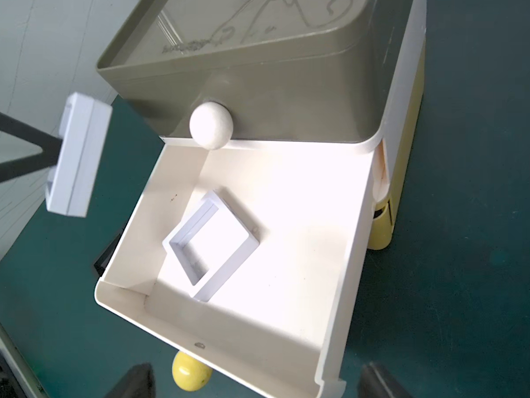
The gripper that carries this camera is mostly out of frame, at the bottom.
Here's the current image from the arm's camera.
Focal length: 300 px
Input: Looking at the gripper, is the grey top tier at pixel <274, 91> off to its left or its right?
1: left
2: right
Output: 2
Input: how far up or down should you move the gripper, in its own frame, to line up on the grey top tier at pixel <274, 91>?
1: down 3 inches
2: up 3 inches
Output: 2
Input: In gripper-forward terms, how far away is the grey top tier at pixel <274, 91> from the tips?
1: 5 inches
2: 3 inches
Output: 1
